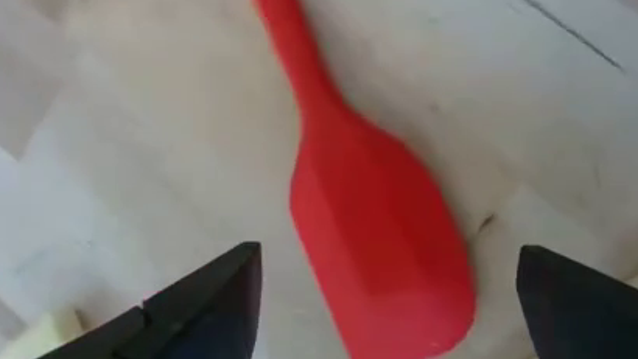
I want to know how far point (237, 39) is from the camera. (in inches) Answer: I'd estimate 5 inches.
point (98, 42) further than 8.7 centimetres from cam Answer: yes
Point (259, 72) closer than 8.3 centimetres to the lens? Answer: no
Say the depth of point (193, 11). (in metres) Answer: The camera is 0.14 metres from point (193, 11).
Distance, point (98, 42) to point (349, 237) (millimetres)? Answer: Just about 95 millimetres.
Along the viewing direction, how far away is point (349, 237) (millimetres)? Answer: Close to 123 millimetres.
